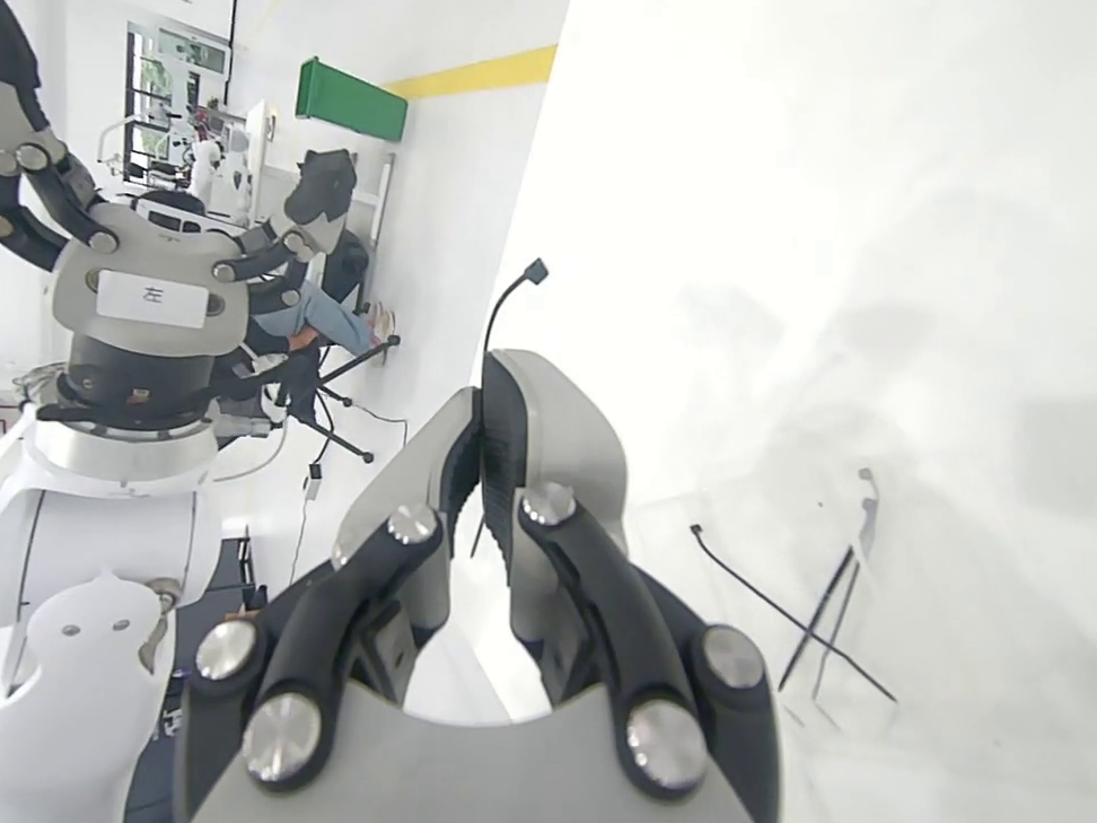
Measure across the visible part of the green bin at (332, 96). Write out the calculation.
Actual span ~ 47.7 cm
Opposite edges: (299, 85), (406, 113)
Span in pixels = sqrt((406 - 299)**2 + (113 - 85)**2) = 111 px
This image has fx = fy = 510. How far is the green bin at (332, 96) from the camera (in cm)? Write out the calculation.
Depth = focal length * actual span / span in pixels = 510 * 47.7 / 111 = 219.2 cm
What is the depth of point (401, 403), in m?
2.216
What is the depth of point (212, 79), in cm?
566.0
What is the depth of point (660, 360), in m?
0.286
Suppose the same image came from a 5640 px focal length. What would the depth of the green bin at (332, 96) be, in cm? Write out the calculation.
Depth = focal length * actual span / span in pixels = 5640 * 47.7 / 111 = 2423.7 cm
